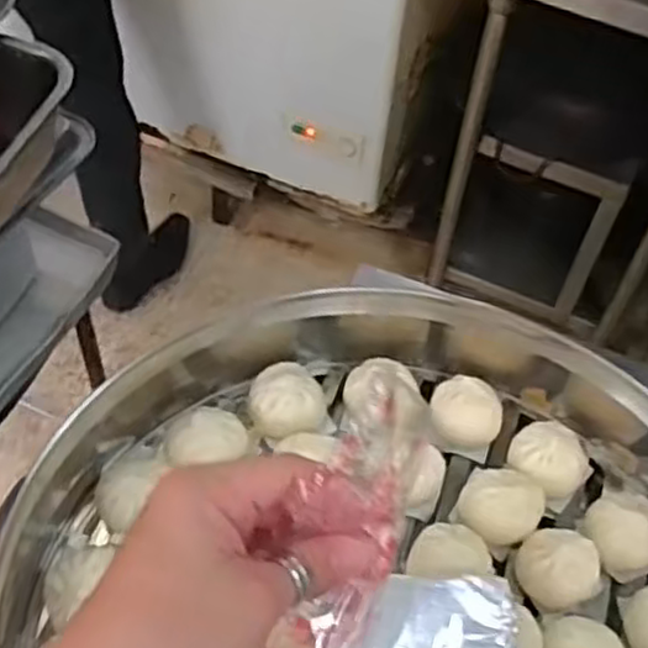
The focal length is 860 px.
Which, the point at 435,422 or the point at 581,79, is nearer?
the point at 435,422

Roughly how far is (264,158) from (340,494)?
5.724 feet

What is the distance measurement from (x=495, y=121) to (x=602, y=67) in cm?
21.3

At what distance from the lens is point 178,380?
783 mm

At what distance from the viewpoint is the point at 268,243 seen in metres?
2.289

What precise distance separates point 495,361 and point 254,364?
0.226m

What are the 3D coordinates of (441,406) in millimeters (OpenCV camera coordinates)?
(102, 73, 741)

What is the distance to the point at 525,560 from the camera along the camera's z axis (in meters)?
0.657

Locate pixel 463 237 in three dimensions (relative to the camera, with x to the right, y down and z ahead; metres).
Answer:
(0.358, -0.211, 2.255)

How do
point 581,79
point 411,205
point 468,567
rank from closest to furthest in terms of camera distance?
1. point 468,567
2. point 581,79
3. point 411,205

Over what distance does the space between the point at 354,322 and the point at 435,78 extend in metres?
1.267

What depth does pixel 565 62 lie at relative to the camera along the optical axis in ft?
5.183

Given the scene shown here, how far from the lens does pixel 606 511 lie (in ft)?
2.233

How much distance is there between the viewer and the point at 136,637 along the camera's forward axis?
1.015 feet

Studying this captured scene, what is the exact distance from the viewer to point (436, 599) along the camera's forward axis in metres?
0.580

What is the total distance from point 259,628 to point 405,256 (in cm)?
182.4

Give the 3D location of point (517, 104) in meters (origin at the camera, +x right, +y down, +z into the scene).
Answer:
(0.357, -0.393, 1.651)

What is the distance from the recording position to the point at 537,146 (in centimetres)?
166.3

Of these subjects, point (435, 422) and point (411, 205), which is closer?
point (435, 422)

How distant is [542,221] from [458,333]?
143.8 centimetres

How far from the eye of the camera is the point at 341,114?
188.6 cm

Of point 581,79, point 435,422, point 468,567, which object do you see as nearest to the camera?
point 468,567
